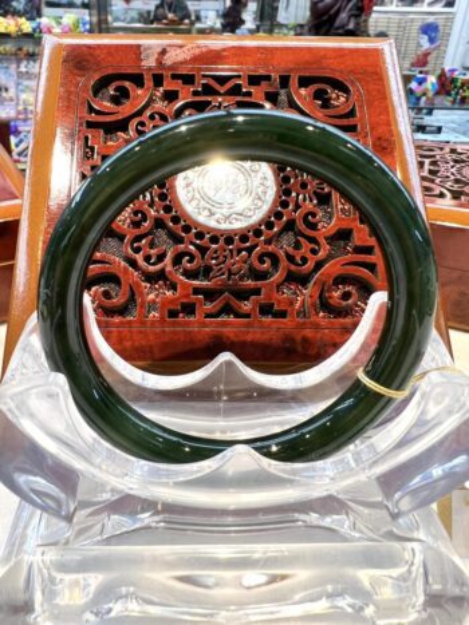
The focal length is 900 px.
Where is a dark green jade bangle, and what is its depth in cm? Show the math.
Pixel: (241, 145)
Endpoints: (38, 305), (429, 249)
Apparent span = sqrt((429 - 38)^2 + (305 - 249)^2) = 395 px
True span ≈ 7.5 cm
Depth = focal length * true span / apparent span = 900 * 7.5 / 395 = 17.1 cm
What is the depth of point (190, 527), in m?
0.179
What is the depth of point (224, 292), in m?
0.232
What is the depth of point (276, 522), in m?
0.178
